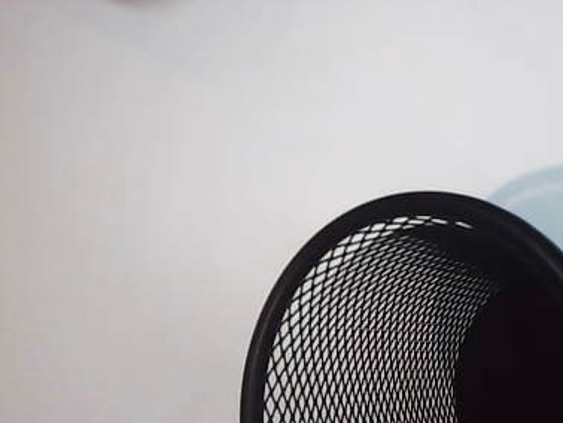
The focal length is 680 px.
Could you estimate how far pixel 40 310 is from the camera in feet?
1.430

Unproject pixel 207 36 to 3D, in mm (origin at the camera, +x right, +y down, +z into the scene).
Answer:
(-39, -94, 372)

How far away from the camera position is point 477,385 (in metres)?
0.215

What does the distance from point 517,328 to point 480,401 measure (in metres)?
0.027

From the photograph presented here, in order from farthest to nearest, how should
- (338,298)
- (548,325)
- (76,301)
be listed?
(76,301) > (548,325) > (338,298)

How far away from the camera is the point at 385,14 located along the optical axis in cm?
28.5

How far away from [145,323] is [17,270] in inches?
5.86

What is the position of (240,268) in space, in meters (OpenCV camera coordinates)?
(-0.019, 0.027, 0.318)

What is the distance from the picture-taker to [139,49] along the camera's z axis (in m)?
0.416

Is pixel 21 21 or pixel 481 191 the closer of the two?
pixel 481 191

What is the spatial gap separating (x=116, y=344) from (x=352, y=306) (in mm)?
227

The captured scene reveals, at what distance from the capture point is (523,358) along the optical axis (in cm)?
20.4

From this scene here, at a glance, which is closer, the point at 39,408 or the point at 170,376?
the point at 170,376

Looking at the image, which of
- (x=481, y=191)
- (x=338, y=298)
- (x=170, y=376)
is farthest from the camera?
(x=170, y=376)

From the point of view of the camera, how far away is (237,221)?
32.6 centimetres

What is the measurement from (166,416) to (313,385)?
0.181 meters

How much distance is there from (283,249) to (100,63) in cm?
21.6

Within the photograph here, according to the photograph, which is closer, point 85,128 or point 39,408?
point 39,408

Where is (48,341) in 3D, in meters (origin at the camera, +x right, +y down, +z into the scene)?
(-0.136, 0.077, 0.423)

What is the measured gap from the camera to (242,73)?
345 millimetres

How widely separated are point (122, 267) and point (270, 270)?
4.49 inches

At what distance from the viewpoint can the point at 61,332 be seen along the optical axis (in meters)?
0.414

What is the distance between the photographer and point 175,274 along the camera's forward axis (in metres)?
0.351
